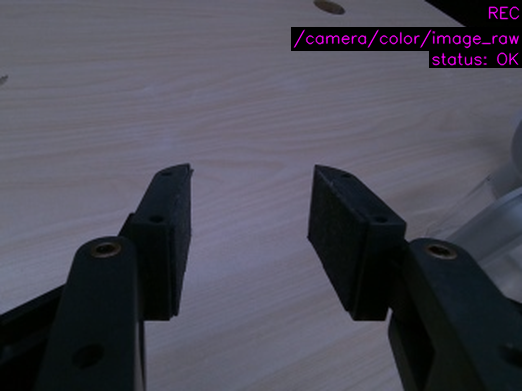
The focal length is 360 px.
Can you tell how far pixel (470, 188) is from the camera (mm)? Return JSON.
{"answer_mm": 337}

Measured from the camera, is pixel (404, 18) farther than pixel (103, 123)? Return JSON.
{"answer": true}

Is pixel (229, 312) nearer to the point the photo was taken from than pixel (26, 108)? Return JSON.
{"answer": true}

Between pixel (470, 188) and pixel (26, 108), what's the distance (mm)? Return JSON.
{"answer_mm": 382}

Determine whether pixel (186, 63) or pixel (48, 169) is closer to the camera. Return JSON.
{"answer": "pixel (48, 169)"}

